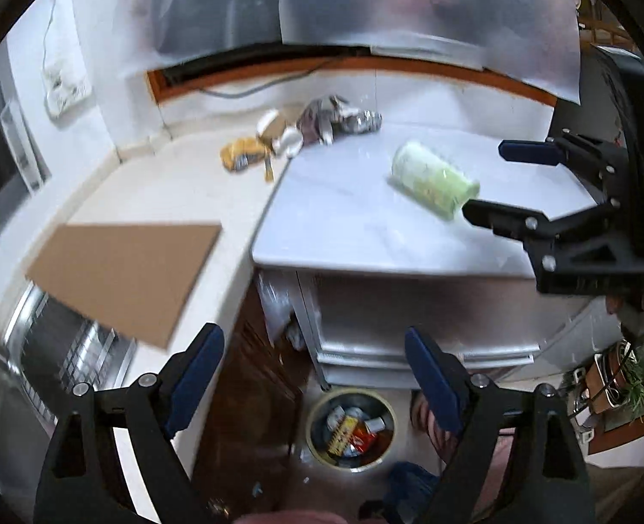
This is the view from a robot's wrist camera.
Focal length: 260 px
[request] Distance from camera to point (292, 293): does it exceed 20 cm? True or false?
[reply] True.
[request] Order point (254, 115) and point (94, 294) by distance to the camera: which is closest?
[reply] Point (94, 294).
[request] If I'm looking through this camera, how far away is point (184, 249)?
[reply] 28.0 cm.
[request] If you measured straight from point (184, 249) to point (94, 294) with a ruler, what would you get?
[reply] 15.2 cm.
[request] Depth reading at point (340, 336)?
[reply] 48.2 cm.
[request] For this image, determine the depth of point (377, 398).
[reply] 60.9 cm.
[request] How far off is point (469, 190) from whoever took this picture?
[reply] 25.4 cm.
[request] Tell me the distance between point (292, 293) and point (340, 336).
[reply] 17.3 cm.
